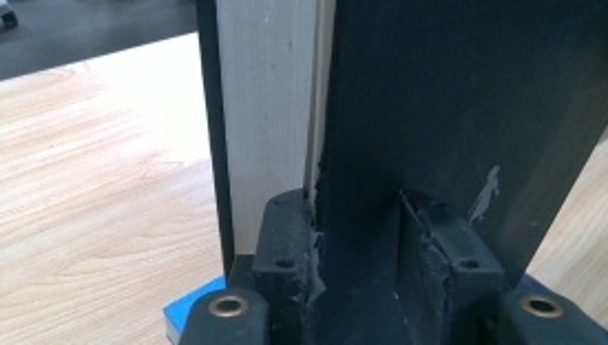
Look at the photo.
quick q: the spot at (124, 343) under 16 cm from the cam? No.
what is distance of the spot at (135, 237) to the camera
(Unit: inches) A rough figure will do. 12 in.
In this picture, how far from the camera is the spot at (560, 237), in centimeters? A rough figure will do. 33 cm.
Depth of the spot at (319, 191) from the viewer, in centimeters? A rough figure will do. 9 cm.
